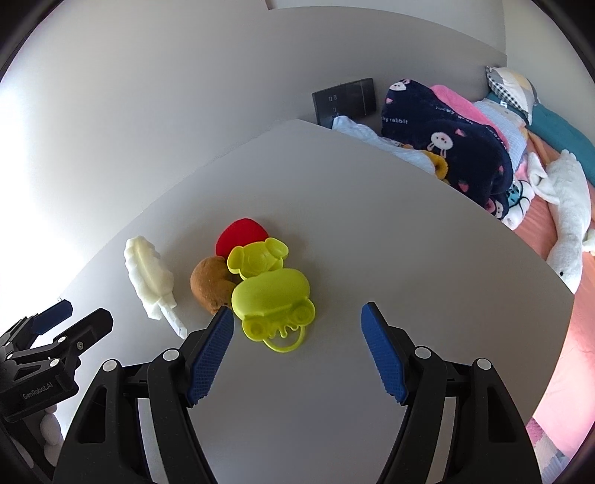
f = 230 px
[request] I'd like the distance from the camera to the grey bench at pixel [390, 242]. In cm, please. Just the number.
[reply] 18.1
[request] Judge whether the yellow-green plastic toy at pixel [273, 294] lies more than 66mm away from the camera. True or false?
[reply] True.
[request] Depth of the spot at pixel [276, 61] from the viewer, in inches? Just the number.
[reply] 10.7
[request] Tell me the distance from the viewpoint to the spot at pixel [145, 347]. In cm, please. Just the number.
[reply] 16.7
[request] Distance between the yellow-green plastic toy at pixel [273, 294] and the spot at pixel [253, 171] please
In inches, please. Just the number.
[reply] 7.7
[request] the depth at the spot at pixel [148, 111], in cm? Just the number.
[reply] 21.8
